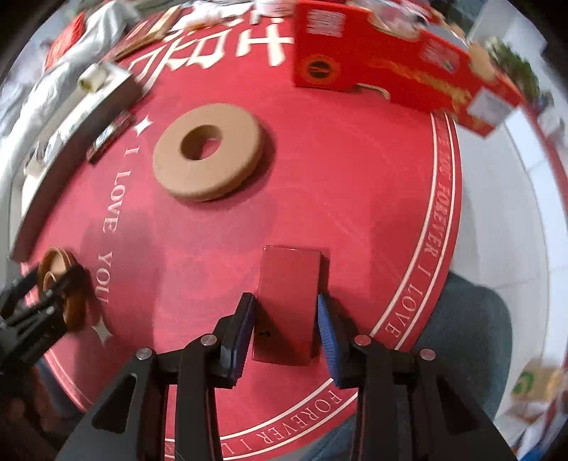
Any idea how far the spot at pixel x=310, y=400 is from the slim red box seen at x=287, y=304 (m)? Digits only.
0.068

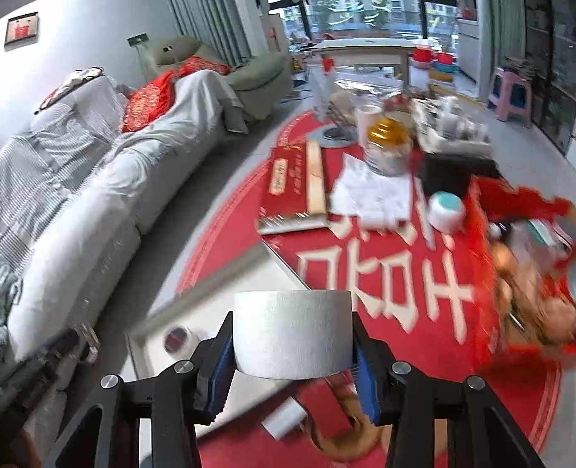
Any idea how far the white roll seen at x=293, y=330 is from the spot at pixel x=303, y=419 (m)? Digits only.
0.239

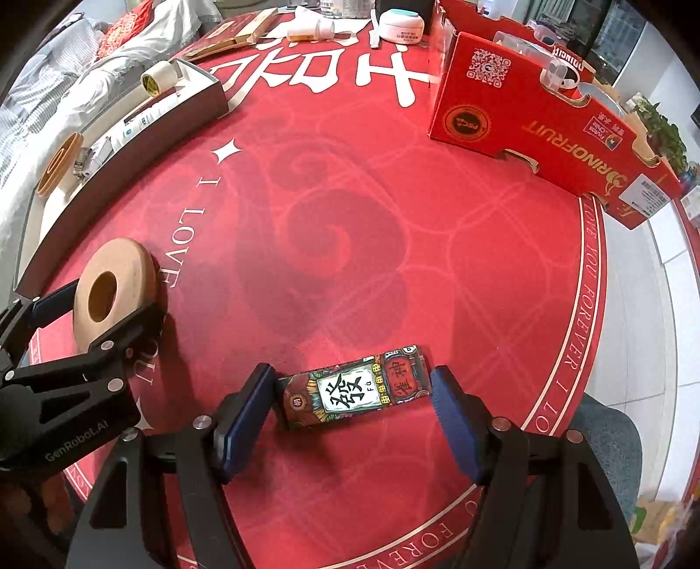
Any idea how far the white panel seen at x=354, y=391 is from the spot at pixel x=559, y=256 (m)? Digits only.
0.159

